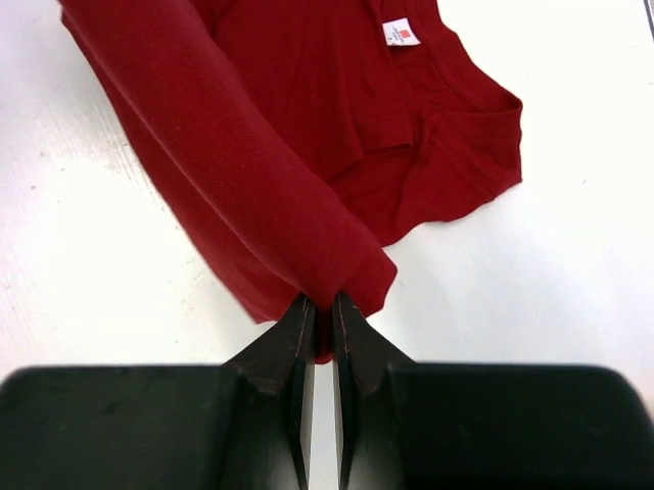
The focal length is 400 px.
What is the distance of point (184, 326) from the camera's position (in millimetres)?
313

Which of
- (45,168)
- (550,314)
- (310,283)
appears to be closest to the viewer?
(310,283)

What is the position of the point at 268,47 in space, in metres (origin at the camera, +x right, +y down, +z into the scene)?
(-0.041, -0.145, 0.296)

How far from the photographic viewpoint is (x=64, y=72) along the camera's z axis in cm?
29.0

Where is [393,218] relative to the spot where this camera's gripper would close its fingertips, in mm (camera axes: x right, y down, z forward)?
(54, -40, 163)

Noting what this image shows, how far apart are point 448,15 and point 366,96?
93mm

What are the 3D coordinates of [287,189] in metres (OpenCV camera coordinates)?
(-0.012, -0.018, 0.136)

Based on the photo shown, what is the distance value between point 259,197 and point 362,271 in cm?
4.9

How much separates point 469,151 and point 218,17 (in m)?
0.214

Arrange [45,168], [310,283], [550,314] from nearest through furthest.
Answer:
[310,283]
[45,168]
[550,314]

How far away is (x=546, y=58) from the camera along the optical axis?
1.062ft

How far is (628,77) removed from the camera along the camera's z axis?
0.332 metres

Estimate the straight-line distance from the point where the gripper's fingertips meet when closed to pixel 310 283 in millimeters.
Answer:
15

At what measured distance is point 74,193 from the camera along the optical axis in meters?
0.297

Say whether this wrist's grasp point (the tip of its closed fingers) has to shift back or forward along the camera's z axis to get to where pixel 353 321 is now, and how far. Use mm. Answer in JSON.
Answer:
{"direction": "back", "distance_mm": 40}

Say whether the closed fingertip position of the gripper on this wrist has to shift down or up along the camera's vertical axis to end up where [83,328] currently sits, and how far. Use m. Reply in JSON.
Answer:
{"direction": "down", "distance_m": 0.044}

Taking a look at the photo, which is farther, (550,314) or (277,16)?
(550,314)

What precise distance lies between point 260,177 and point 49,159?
0.245m

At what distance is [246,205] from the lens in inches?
5.28

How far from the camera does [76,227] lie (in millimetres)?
299

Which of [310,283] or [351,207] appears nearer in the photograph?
[310,283]

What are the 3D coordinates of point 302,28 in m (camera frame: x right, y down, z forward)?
(-0.015, -0.161, 0.298)

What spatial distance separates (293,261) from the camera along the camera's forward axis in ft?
0.447

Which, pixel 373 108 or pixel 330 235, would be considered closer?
pixel 330 235

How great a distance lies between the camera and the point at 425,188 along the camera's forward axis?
12.24 inches

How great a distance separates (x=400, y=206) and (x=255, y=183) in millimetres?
195

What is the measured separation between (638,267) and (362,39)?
11.99 inches
